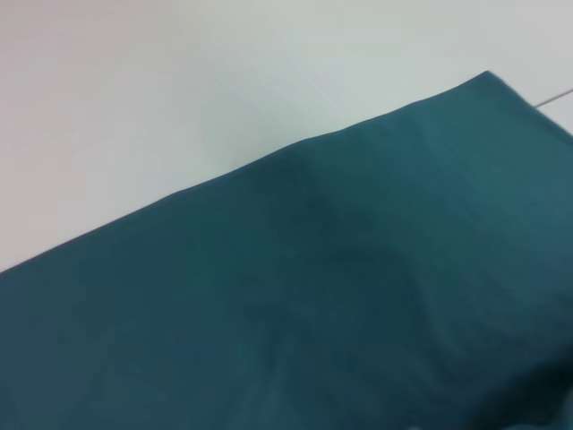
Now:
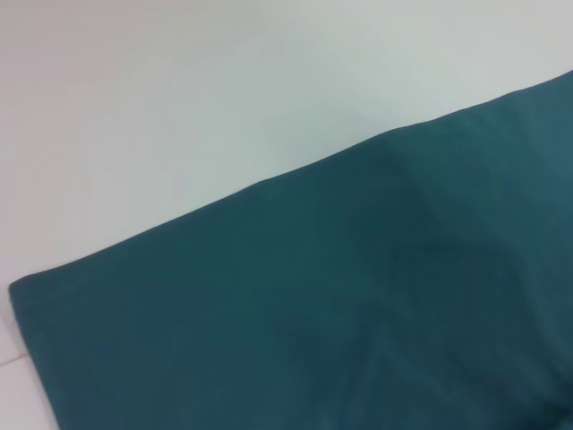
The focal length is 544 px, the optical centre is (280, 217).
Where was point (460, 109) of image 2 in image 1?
[366, 119]
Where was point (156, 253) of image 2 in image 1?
[74, 267]
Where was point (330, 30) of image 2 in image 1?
[245, 38]
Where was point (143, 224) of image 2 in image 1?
[60, 237]
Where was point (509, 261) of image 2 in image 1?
[406, 263]
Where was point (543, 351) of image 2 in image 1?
[433, 345]
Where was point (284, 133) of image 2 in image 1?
[201, 142]
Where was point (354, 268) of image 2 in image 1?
[268, 275]
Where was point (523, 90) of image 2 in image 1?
[422, 100]
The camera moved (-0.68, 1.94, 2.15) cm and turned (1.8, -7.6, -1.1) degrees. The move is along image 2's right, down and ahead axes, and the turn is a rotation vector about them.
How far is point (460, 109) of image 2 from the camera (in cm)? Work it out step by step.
In image 1: (366, 119)
Lens distortion: small
With the camera's turn undone = (366, 119) rotated by (-1.8, 7.6, 1.1) degrees = (443, 136)
Shift in y = 136 − 109 = 27 px
Pixels from centre = 136 − 217 = -81 px
Depth = (focal length × move down − pixels from centre × move ahead) / shift = (544 × 1.94 − (-81) × 2.15) / 27 = (1055.36 − (-174.15)) / 27 = 1229.51 / 27 = 45.5 cm
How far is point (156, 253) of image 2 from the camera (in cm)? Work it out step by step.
In image 1: (74, 267)
Lens distortion: small
With the camera's turn undone = (74, 267) rotated by (-1.8, 7.6, 1.1) degrees = (151, 279)
Shift in y = 279 − 253 = 26 px
Pixels from centre = 279 − 217 = 62 px
Depth = (focal length × move down − pixels from centre × move ahead) / shift = (544 × 1.94 − 62 × 2.15) / 26 = (1055.36 − 133.3) / 26 = 922.06 / 26 = 35.5 cm
